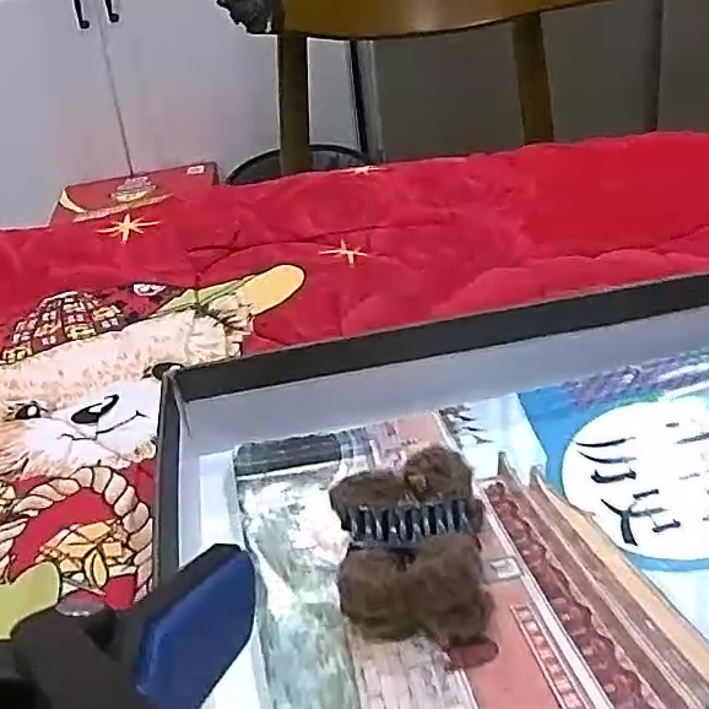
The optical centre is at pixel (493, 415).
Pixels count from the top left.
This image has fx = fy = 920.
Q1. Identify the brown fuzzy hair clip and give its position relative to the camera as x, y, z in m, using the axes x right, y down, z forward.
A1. (-0.022, 0.062, 0.245)

